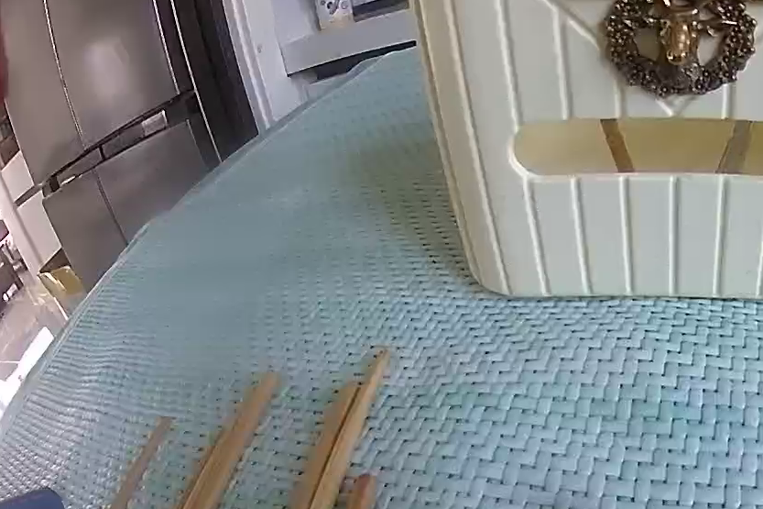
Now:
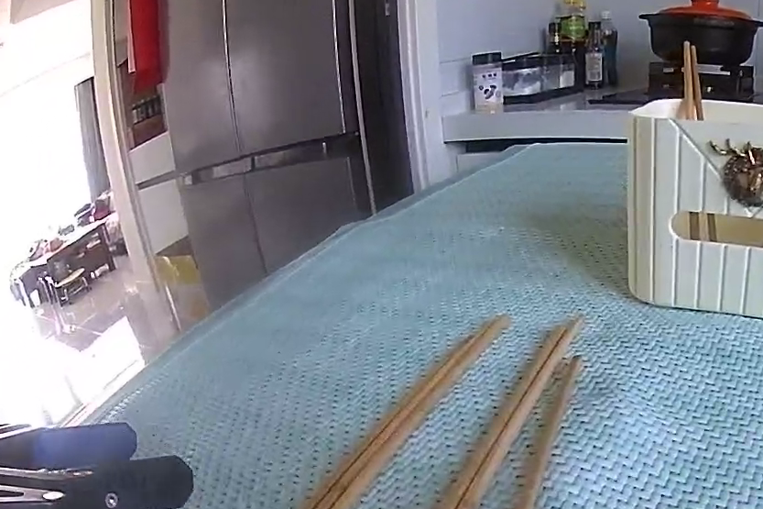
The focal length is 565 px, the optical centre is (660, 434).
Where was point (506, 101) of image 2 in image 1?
[357, 11]
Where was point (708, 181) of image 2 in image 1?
[573, 54]
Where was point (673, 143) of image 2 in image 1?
out of view
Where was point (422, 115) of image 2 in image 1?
[255, 51]
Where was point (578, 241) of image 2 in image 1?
[407, 186]
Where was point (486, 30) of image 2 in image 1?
out of view
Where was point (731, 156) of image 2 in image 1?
out of view
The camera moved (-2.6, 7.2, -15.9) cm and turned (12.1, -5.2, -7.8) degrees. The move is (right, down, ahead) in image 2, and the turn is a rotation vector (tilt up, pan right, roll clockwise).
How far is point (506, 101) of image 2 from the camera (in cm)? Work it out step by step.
Match in image 1: (357, 11)
Lens distortion: too large to triangulate
Depth: about 90.5 cm
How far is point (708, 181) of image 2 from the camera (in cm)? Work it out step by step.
Match in image 1: (573, 54)
Lens distortion: too large to triangulate
Depth: about 30.2 cm
